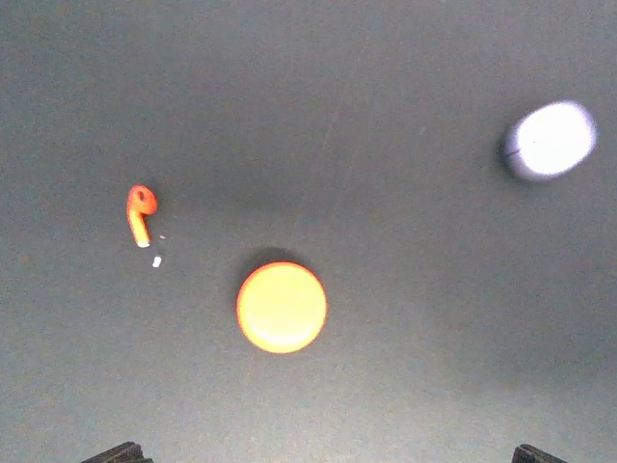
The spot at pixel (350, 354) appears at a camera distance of 248 mm.
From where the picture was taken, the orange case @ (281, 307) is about 228 mm away.
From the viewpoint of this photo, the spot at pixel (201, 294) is 240 mm away.
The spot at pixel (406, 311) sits 259 mm from the camera.
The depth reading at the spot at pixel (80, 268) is 232 mm.
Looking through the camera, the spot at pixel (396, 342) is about 254 mm away.
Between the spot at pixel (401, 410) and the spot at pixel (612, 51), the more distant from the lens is the spot at pixel (612, 51).
